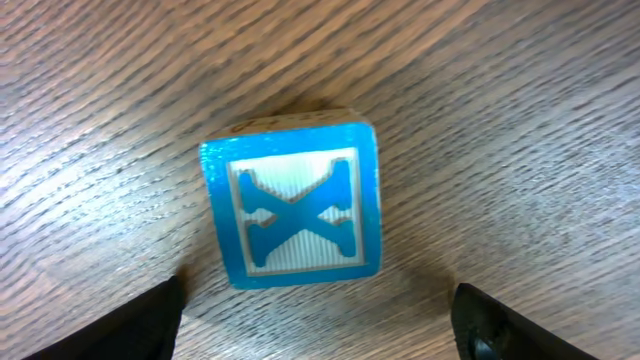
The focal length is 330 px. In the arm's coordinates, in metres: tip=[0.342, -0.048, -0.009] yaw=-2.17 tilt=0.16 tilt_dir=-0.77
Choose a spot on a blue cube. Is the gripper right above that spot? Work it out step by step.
Blue cube: at (291, 204)
Where the gripper would land: (316, 293)
Offset right in the picture ≈ -0.005 m
Offset up in the picture ≈ 0.040 m
Picture right, in the arm's axes = (cos(yaw), sin(yaw)) = (cos(-2.17), sin(-2.17)) = (-0.564, -0.826)
Picture up, in the arm's axes = (-sin(yaw), cos(yaw)) = (0.826, -0.564)
Move = offset right × picture right + offset up × picture up = -0.005 × (-0.564, -0.826) + 0.040 × (0.826, -0.564) = (0.036, -0.018) m
Goal = tip + move = (0.342, -0.048) + (0.036, -0.018) = (0.378, -0.066) m
Length of the move = √(0.036² + (-0.018)²) = 0.040 m
Lined up (within 0.02 m)? 0.040 ≥ 0.02, so no
